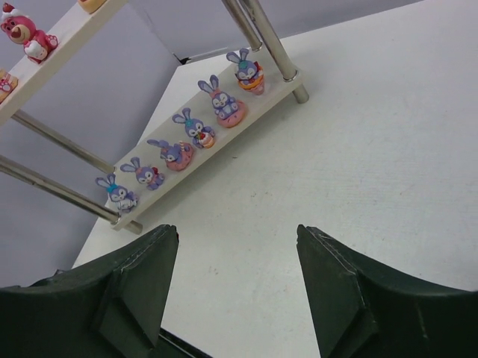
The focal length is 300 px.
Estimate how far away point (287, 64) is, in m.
0.512
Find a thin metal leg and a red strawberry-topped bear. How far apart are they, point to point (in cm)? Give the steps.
Thin metal leg: at (24, 118), depth ≈ 57.3 cm
Red strawberry-topped bear: at (39, 44), depth ≈ 37.8 cm
Gap across the image ≈ 17.2 cm
Depth gap = 57.3 − 37.8 = 19.5 cm
Distance = √(gap across the image² + depth gap²) = √(17.2² + 19.5²) = 26.0 cm
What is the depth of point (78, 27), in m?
0.374
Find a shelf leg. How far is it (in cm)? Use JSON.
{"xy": [110, 215], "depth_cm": 60.2}
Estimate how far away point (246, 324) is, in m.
0.430
